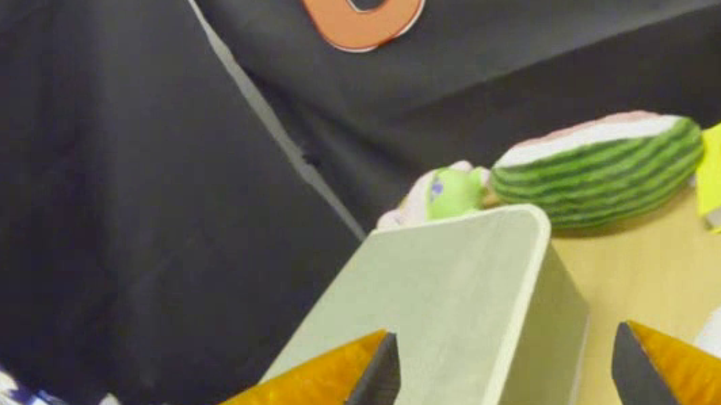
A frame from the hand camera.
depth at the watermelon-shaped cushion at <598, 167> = 448 millimeters
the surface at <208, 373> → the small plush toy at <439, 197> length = 837 millimeters
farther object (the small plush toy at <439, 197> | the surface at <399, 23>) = the surface at <399, 23>
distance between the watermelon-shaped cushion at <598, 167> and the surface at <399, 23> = 529 millimeters
